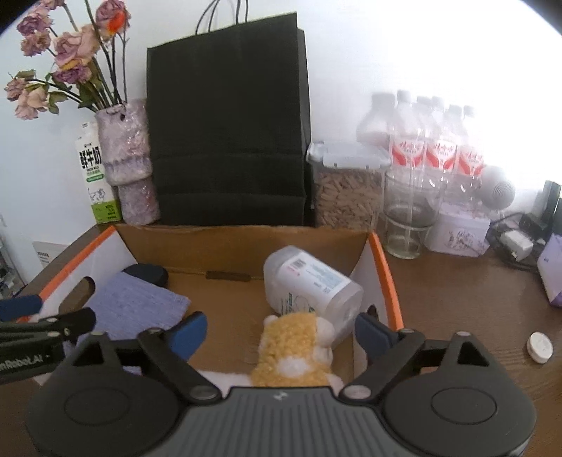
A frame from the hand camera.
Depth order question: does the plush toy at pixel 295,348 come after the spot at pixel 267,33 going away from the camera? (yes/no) No
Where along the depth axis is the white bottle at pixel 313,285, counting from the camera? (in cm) About 20.5 centimeters.
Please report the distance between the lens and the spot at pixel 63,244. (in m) Roughly 0.740 meters from the viewpoint.
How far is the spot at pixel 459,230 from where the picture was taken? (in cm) Close to 31.9 centimeters.
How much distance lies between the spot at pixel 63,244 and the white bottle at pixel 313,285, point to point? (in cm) Around 101.5 centimeters.
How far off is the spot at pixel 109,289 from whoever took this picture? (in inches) Around 9.4 inches.
